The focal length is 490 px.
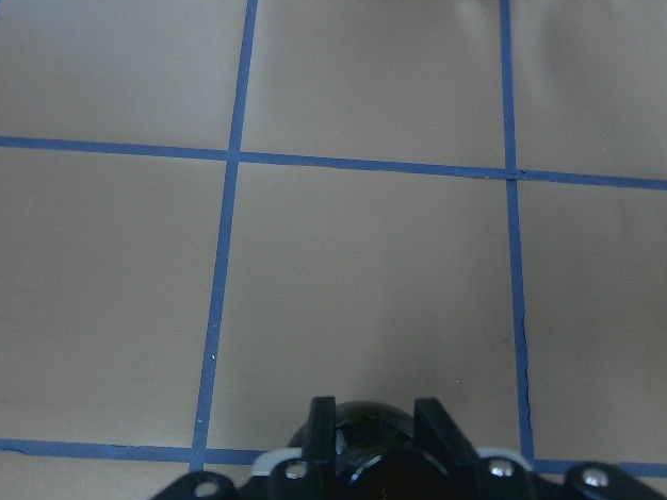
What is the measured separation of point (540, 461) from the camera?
0.366m

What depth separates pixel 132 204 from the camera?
0.412 meters

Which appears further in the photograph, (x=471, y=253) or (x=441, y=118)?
(x=441, y=118)

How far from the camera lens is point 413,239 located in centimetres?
41.4

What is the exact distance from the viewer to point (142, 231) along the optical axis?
0.405 meters

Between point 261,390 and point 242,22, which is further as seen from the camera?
point 242,22

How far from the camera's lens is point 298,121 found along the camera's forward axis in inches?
17.39

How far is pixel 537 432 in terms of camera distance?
37.2 centimetres

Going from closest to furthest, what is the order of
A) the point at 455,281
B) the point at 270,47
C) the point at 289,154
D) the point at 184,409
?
1. the point at 184,409
2. the point at 455,281
3. the point at 289,154
4. the point at 270,47

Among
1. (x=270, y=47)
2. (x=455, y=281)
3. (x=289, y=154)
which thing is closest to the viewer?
(x=455, y=281)

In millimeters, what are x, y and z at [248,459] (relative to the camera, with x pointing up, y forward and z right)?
(-152, 357, -61)

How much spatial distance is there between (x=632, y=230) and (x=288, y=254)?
11.79 inches

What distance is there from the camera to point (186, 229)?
40.7 centimetres

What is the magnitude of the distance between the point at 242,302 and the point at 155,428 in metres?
0.110

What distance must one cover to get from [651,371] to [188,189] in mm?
407

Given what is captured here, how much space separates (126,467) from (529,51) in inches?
19.71

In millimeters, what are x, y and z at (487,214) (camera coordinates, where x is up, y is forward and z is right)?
(31, 424, 133)

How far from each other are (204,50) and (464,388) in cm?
37.6

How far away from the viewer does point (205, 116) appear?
43.9cm

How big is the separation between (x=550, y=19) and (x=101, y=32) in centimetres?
43.4

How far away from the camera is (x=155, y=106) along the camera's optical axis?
0.440 meters

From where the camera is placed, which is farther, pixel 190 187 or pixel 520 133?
pixel 520 133

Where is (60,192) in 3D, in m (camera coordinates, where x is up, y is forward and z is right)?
(0.048, 0.412, -0.227)
